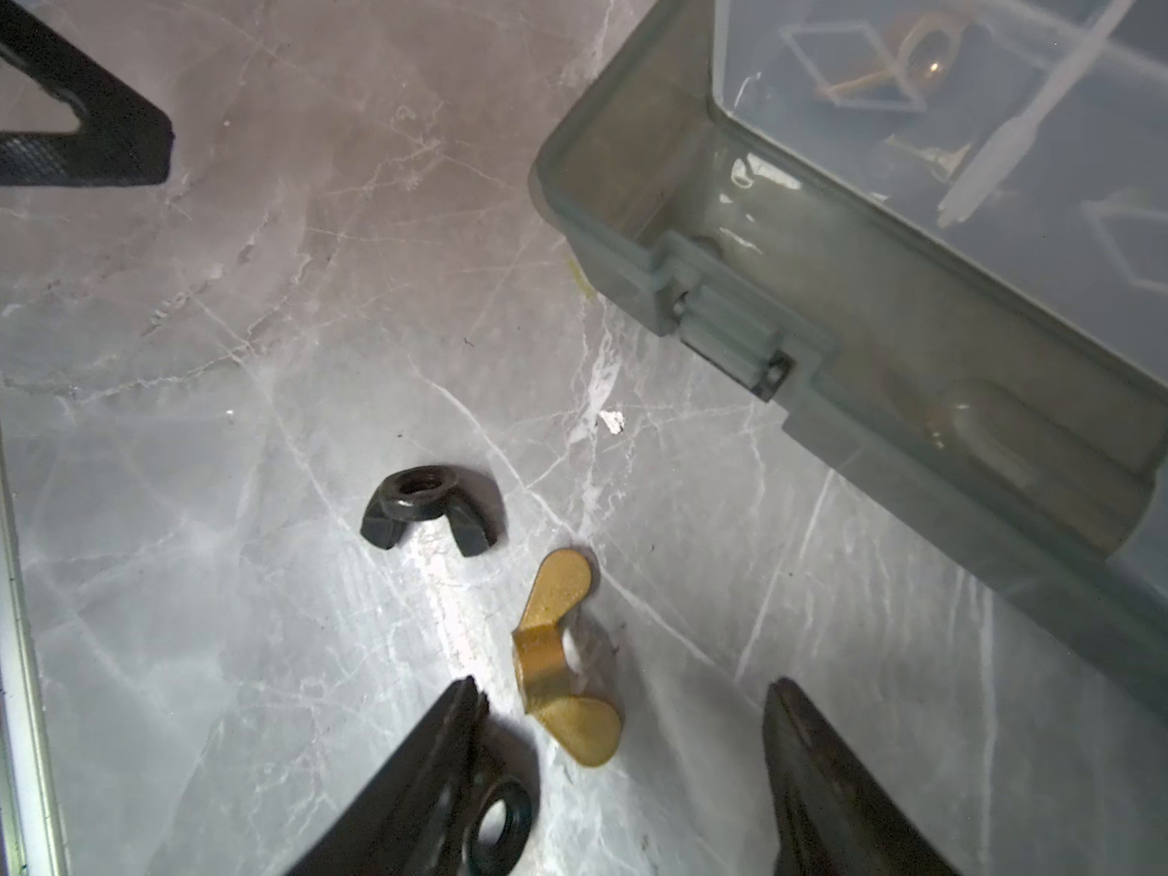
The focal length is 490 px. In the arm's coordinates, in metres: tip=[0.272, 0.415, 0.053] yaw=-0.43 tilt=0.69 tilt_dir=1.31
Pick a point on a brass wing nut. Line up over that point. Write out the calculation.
Brass wing nut: pixel (581, 722)
Spot straight below the gripper: (635, 659)
Offset right in the picture ≈ -0.013 m
Offset up in the picture ≈ -0.013 m
Picture right, in the arm's axes = (cos(yaw), sin(yaw)) = (cos(-0.43), sin(-0.43)) = (0.909, -0.417)
Picture up, in the arm's axes = (-sin(yaw), cos(yaw)) = (0.417, 0.909)
Move = offset right × picture right + offset up × picture up = -0.013 × (0.909, -0.417) + (-0.013) × (0.417, 0.909) = (-0.017, -0.006) m
Target = tip + move = (0.272, 0.415) + (-0.017, -0.006) = (0.255, 0.409) m
Length of the move = √((-0.017)² + (-0.006)²) = 0.018 m
Lined up before moving (within 0.02 m)? 0.018 < 0.02, so yes
